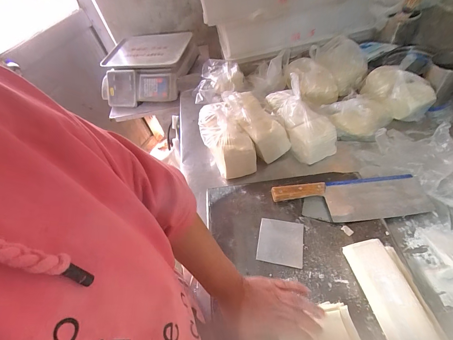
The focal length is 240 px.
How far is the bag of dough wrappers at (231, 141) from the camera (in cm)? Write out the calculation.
Edges: (208, 104), (246, 175)
Physical size across the view: about 20.5 cm
Size in pixels = sqrt((246 - 208)^2 + (175 - 104)^2) = 81 px
Depth = focal length * physical size / size in pixels = 240 * 20.5 / 81 = 60.7 cm
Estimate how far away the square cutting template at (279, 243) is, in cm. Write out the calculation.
Edges: (258, 240), (303, 246)
Physical size across the view: about 9.1 cm
Size in pixels = sqrt((303 - 258)^2 + (246 - 240)^2) = 45 px
Depth = focal length * physical size / size in pixels = 240 * 9.1 / 45 = 48.5 cm
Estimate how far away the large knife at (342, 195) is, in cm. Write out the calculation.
Edges: (274, 202), (422, 188)
Physical size across the view: about 31.2 cm
Size in pixels = sqrt((422 - 274)^2 + (202 - 188)^2) = 149 px
Depth = focal length * physical size / size in pixels = 240 * 31.2 / 149 = 50.3 cm
